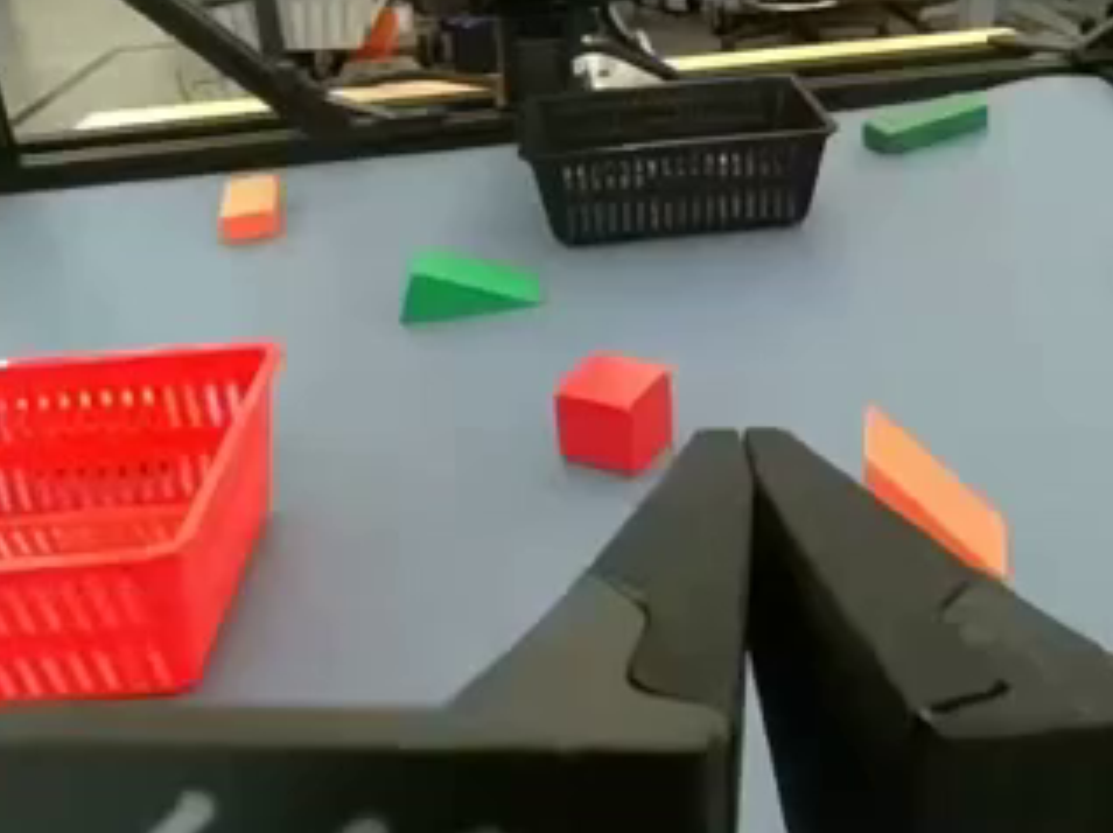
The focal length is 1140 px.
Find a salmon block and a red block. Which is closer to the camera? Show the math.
Salmon block: pixel (936, 495), depth ≈ 32.9 cm
Red block: pixel (614, 411), depth ≈ 36.9 cm
Depths: 32.9 < 36.9
Answer: salmon block
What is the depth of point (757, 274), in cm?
51.0
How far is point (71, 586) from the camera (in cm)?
27.1
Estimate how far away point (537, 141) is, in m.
0.559
